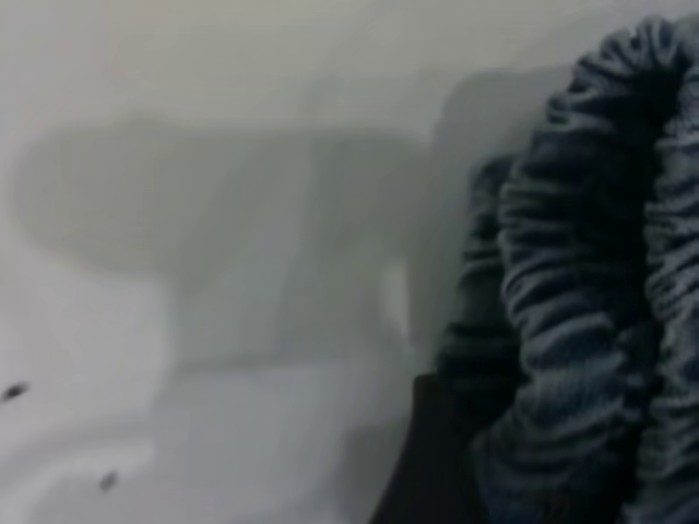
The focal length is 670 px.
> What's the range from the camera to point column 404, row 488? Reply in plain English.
Somewhere near 8.9 centimeters.
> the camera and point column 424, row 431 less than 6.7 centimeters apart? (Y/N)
N
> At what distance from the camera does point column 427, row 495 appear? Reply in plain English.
Its depth is about 8.7 centimeters.
